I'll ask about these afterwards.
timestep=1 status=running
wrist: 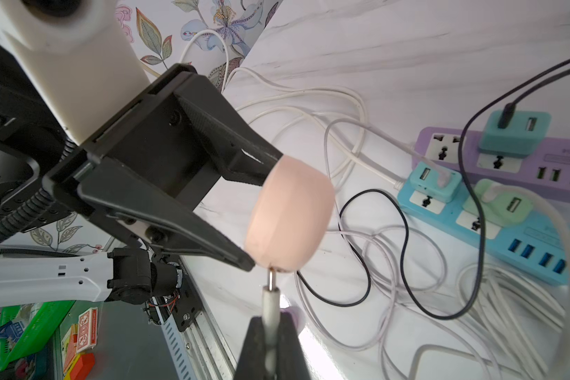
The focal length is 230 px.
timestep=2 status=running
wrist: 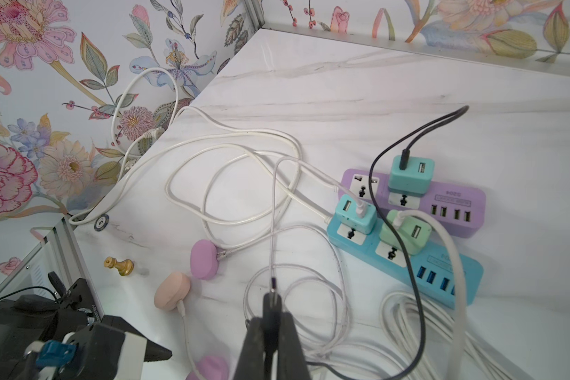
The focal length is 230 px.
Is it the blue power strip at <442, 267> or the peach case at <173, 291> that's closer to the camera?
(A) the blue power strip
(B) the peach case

A

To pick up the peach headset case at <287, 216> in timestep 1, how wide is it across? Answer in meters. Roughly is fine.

0.03 meters

